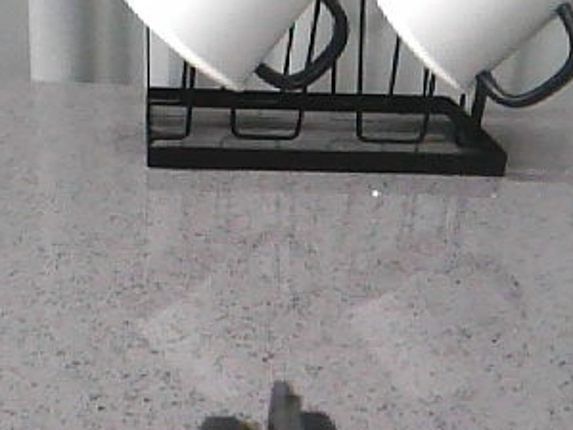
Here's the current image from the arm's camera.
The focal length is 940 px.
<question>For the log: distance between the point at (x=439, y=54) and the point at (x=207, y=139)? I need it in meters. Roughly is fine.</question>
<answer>I get 0.16m.</answer>
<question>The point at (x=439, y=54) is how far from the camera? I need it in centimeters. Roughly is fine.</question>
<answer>Approximately 54cm.</answer>
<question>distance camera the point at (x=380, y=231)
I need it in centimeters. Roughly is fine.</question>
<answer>Roughly 51cm from the viewpoint.</answer>
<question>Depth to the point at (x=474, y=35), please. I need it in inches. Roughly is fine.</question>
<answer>Its depth is about 21in.</answer>
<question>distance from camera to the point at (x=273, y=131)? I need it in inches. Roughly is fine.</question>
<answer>The camera is 25in from the point at (x=273, y=131).</answer>
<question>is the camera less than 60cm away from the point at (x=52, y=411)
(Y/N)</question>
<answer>Y</answer>
